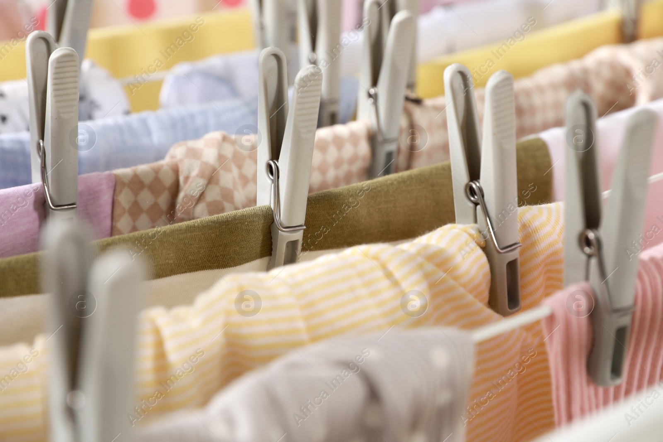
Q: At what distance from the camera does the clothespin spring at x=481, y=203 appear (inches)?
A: Roughly 10.8 in
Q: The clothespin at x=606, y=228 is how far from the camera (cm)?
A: Roughly 24.1 cm
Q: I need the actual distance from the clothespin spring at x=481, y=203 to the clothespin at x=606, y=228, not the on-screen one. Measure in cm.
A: Roughly 4.3 cm
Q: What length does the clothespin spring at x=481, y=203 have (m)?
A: Roughly 0.023 m
